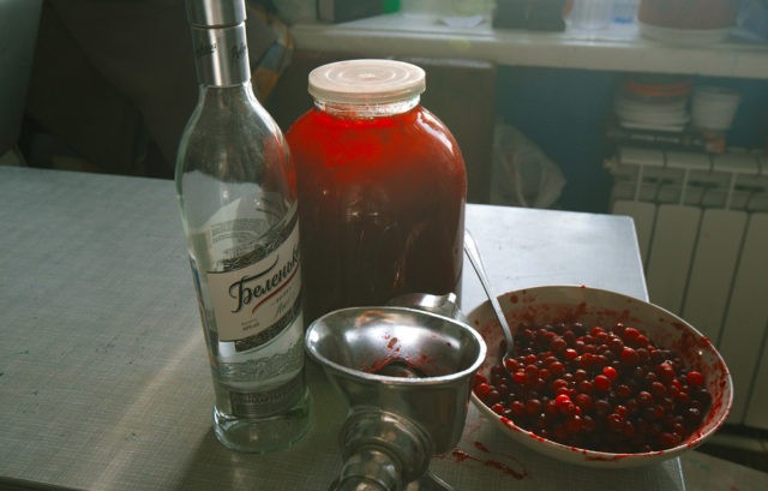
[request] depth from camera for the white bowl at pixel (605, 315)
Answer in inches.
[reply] It's roughly 39.8 in from the lens.
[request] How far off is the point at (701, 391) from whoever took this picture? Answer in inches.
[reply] I'd say 36.1 in.
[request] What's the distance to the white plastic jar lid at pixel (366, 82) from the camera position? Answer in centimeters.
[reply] Its depth is about 88.3 cm.
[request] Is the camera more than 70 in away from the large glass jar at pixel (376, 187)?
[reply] no
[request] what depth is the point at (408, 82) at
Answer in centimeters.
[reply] Around 88.1 cm.
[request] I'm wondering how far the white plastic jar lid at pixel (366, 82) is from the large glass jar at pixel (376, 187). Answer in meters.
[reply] ~0.086 m
